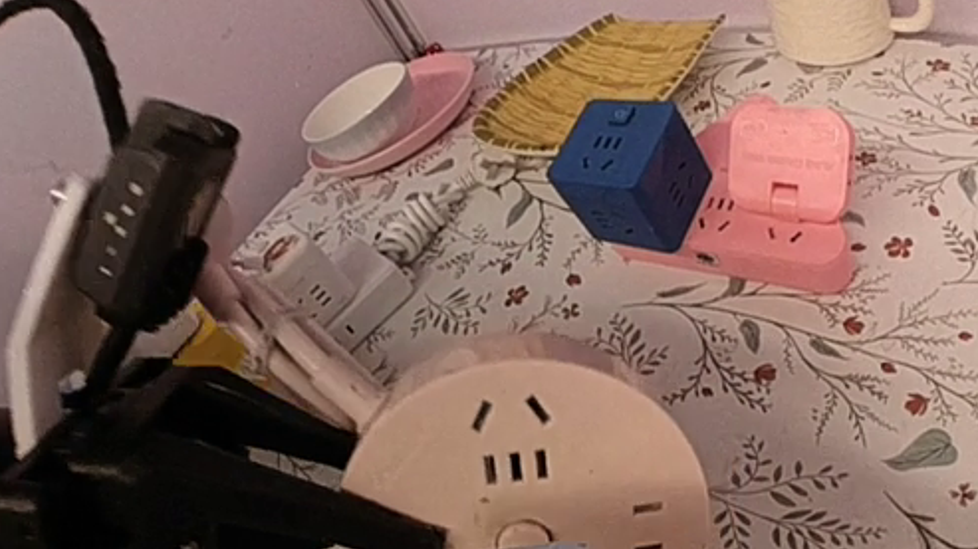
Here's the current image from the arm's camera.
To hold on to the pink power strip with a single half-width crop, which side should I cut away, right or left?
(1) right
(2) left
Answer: 2
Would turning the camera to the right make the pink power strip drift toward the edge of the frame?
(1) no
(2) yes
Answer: 1
